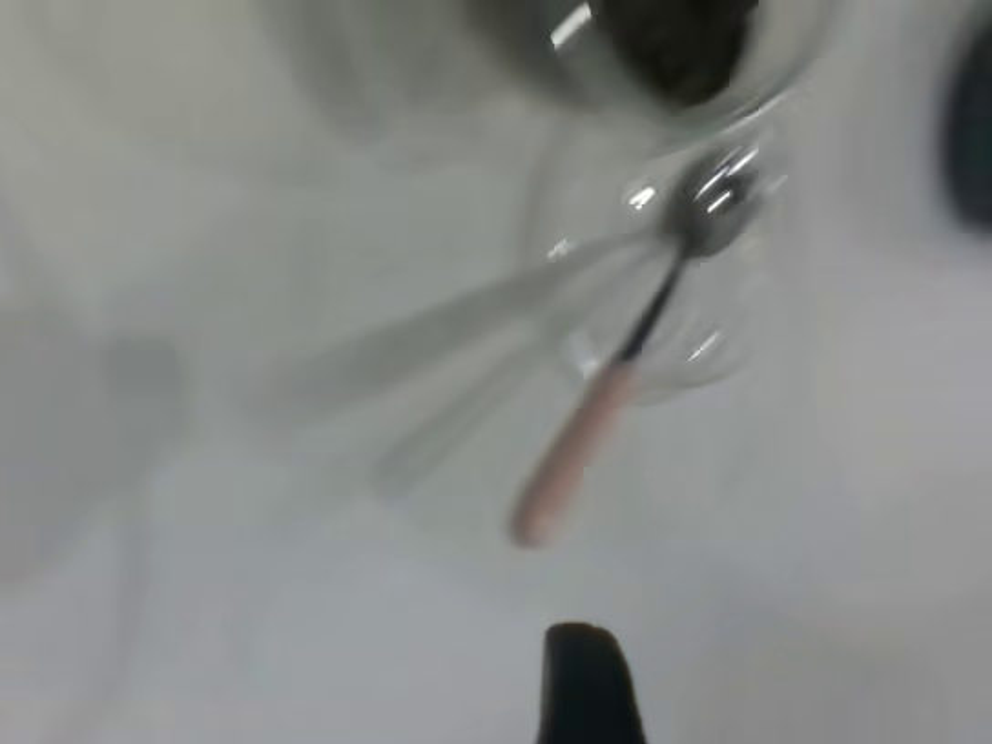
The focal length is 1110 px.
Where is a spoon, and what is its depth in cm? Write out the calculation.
Pixel: (713, 205)
Edges: (513, 524), (750, 145)
Span in pixels = √((750 - 513)² + (524 - 145)²) = 447 px
True span ≈ 14.2 cm
Depth = focal length × true span / span in pixels = 1110 × 14.2 / 447 = 35.3 cm
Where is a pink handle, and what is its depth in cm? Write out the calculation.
Pixel: (588, 423)
Edges: (522, 546), (621, 361)
Span in pixels = √((621 - 522)² + (546 - 361)²) = 210 px
True span ≈ 6.4 cm
Depth = focal length × true span / span in pixels = 1110 × 6.4 / 210 = 33.8 cm
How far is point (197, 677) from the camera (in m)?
0.28
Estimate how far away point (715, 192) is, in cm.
34.9
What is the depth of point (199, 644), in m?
0.28
